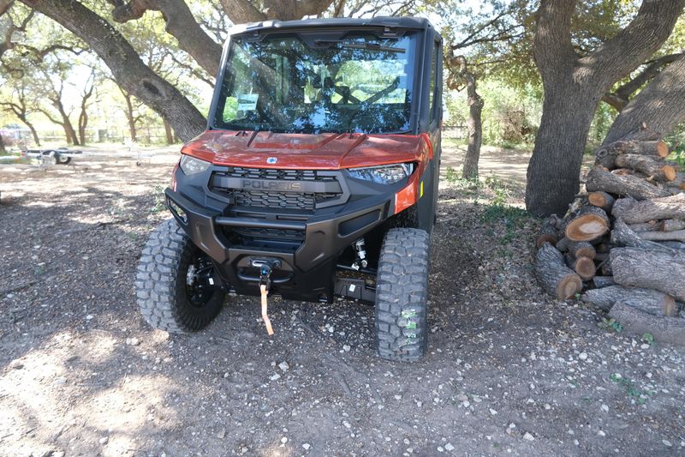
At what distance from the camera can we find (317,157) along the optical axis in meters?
2.94

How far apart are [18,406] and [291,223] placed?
6.78 ft

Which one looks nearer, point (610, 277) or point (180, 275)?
point (180, 275)

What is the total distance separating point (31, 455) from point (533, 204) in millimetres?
6064

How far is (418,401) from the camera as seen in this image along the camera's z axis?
3078 mm

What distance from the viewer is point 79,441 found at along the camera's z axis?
269cm

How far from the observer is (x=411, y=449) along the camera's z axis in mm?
2684

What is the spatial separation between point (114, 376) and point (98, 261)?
228cm

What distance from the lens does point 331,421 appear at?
2.89 m

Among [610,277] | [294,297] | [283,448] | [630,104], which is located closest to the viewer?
[283,448]

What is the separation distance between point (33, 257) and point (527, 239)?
5.64 metres

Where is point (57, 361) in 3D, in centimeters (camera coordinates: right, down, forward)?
(-208, 97, 344)

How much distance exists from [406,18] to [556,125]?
3.61m

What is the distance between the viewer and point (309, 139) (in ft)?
10.6

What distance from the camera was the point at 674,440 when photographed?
9.13 feet

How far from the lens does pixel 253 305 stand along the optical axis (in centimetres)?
425

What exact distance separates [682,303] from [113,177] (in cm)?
1167

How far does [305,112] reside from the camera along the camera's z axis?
3602mm

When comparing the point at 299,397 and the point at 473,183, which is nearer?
the point at 299,397

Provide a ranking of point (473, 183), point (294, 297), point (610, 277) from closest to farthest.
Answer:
point (294, 297) → point (610, 277) → point (473, 183)

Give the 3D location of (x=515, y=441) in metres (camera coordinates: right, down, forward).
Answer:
(1.01, 1.24, 2.76)

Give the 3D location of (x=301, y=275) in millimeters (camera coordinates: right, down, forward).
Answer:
(-268, 310, 3102)

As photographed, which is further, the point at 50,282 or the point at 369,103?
the point at 50,282
